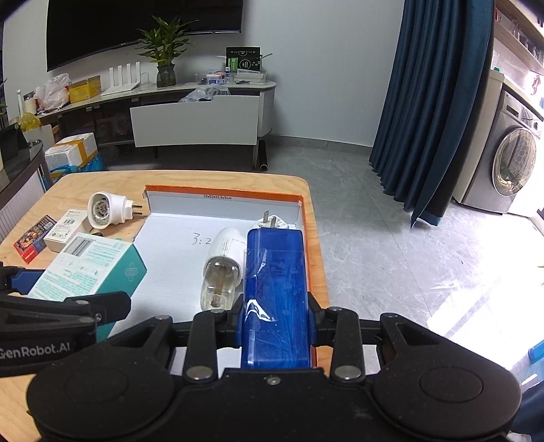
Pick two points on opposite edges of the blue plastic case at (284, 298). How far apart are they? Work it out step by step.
Actual size ≈ 2.9 cm
Edges: (244, 298), (307, 298)
Size in the image = 307 − 244 = 63 px
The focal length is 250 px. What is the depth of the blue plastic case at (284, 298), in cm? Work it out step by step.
Distance from the camera = focal length × actual size / size in the image = 250 × 2.9 / 63 = 11.5 cm
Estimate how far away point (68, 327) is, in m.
0.069
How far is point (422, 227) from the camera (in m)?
1.074
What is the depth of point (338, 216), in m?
1.076
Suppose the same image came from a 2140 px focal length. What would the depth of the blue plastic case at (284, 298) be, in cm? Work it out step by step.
Distance from the camera = focal length × actual size / size in the image = 2140 × 2.9 / 63 = 98.5 cm
